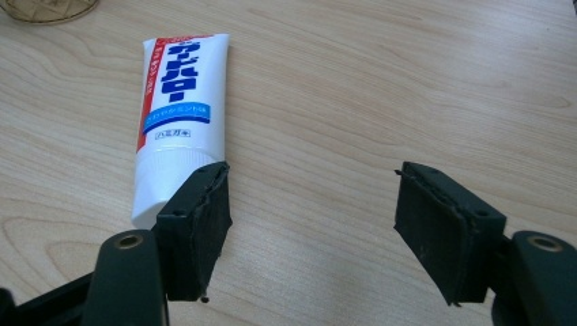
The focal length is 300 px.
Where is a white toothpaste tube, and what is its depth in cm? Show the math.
Pixel: (174, 116)
Endpoints: (141, 128), (224, 134)
Size in pixels = √((224 - 141)² + (134 - 128)²) = 83 px
Physical size ≈ 3.8 cm
Depth = focal length · physical size / size in pixels = 300 · 3.8 / 83 = 13.7 cm
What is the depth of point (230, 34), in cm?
23.4
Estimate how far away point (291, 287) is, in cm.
13.1
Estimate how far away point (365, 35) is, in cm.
24.2
